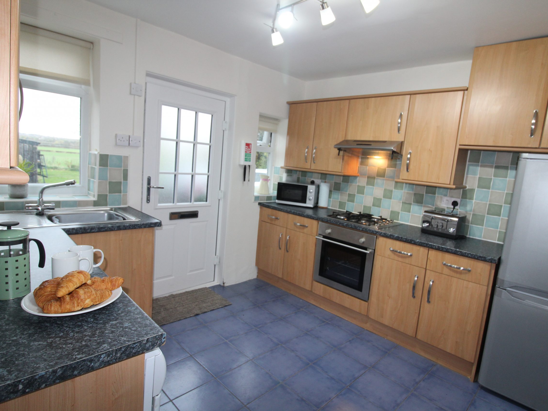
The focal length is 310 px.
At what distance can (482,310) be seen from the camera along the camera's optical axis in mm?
2112

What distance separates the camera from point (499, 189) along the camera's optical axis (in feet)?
8.38

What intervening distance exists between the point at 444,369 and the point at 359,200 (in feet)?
5.68

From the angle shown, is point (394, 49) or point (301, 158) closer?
point (394, 49)

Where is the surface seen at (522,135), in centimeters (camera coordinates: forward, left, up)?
(215, -173, 49)

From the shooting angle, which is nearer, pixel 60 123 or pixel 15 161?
pixel 15 161

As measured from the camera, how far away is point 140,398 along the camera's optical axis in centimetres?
92

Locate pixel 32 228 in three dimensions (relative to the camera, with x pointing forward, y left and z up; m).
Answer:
(1.76, 1.34, -0.13)

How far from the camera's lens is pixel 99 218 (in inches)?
97.5

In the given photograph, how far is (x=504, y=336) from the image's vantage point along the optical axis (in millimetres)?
2001

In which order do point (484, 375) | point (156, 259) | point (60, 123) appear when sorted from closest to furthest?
point (484, 375)
point (60, 123)
point (156, 259)

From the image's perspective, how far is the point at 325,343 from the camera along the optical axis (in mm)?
2530

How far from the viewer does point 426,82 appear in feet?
9.59

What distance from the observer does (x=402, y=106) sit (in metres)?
2.79

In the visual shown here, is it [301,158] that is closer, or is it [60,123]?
[60,123]

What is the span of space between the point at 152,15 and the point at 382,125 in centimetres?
214

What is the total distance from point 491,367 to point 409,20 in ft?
7.80

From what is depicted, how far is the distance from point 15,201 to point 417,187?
328 centimetres

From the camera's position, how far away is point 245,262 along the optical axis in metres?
3.69

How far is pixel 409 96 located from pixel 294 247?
5.96 feet

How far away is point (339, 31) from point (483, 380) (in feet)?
8.78

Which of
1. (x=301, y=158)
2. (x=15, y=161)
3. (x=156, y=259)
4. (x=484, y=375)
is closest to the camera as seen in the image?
(x=15, y=161)

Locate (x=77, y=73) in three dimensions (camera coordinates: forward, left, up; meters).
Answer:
(2.48, 1.53, 1.03)
